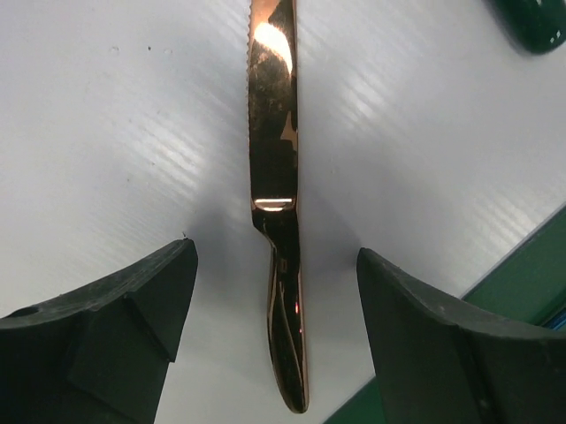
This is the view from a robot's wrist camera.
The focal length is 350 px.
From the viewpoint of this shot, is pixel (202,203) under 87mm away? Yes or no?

no

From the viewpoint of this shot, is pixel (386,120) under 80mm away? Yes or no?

no

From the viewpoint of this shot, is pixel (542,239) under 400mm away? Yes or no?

yes

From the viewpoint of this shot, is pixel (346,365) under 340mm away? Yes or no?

yes

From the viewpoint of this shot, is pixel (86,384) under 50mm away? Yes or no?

no

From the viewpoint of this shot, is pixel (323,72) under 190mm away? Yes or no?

yes

